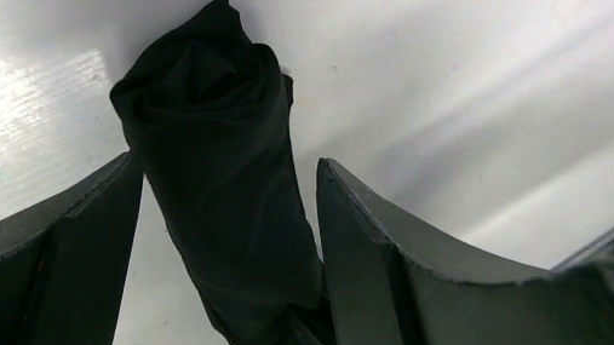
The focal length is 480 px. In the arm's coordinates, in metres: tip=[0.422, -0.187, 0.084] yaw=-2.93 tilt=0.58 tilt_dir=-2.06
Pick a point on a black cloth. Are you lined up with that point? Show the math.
Black cloth: pixel (202, 103)
Where the gripper would land: (203, 128)
Error right in the picture ≈ 0.004 m
Error up in the picture ≈ 0.004 m
Picture right, in the arm's axes = (cos(yaw), sin(yaw)) = (cos(-2.93), sin(-2.93)) = (-0.978, -0.210)
Picture up, in the arm's axes = (-sin(yaw), cos(yaw)) = (0.210, -0.978)
Move = error right × picture right + error up × picture up = 0.004 × (-0.978, -0.210) + 0.004 × (0.210, -0.978) = (-0.003, -0.005) m
Target = tip + move = (0.422, -0.187) + (-0.003, -0.005) = (0.419, -0.192) m
Distance to move = √((-0.003)² + (-0.005)²) = 0.006 m
Lined up (within 0.02 m)? 0.006 < 0.02, so yes
